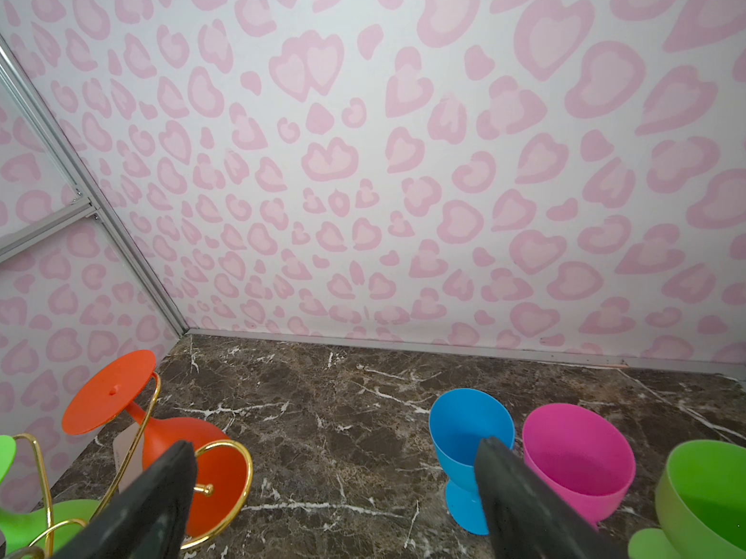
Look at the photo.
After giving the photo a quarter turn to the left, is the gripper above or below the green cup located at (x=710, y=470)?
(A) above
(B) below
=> B
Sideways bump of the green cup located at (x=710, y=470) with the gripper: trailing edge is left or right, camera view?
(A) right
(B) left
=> B
